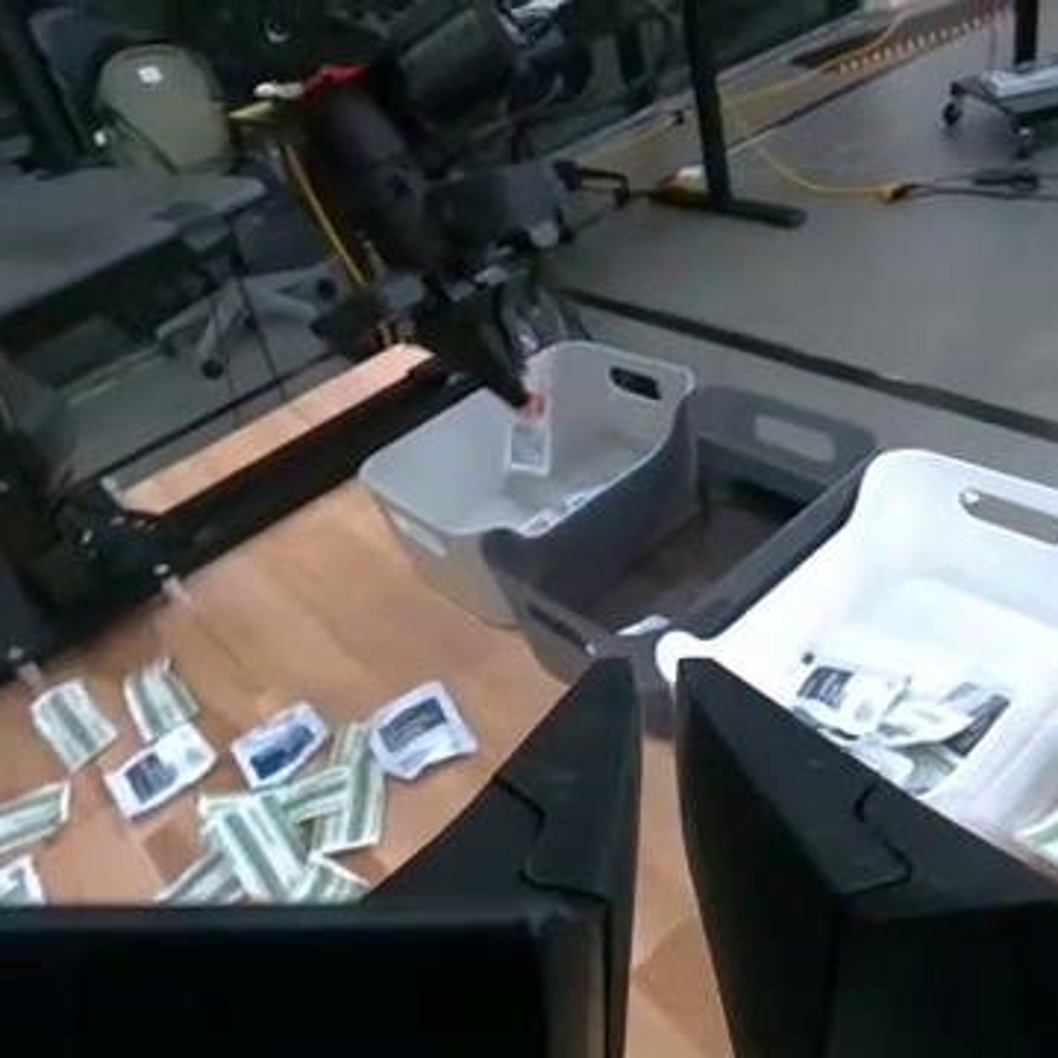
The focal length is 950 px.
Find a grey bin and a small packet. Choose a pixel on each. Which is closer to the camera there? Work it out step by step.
Grey bin: pixel (436, 480), depth ≈ 64.9 cm
Small packet: pixel (418, 730), depth ≈ 51.8 cm
Comparison: 51.8 < 64.9
Answer: small packet
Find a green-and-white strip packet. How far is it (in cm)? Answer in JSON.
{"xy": [24, 818], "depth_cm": 53.3}
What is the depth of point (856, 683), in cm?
46.9
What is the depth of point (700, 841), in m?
0.090
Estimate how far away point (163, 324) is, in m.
3.528
